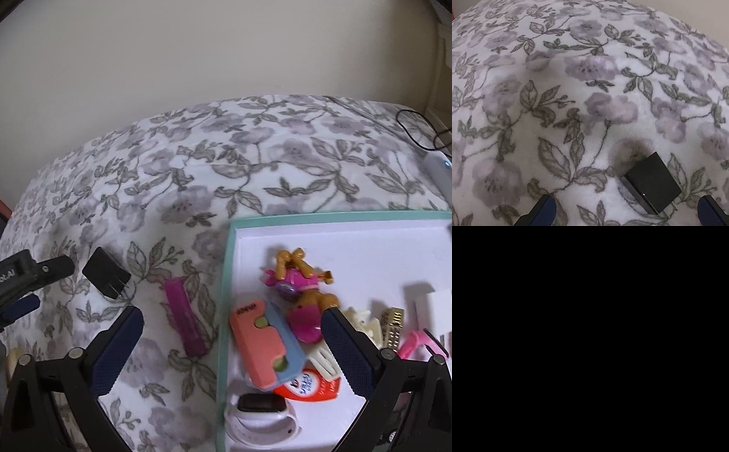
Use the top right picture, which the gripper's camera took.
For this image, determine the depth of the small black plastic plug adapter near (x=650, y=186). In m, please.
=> About 0.148 m
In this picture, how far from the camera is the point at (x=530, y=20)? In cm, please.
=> About 33.6 cm
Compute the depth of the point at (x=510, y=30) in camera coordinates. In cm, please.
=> About 31.8 cm
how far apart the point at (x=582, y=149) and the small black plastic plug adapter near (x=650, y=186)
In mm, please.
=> About 85 mm
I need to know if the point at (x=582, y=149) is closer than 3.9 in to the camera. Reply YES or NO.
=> NO
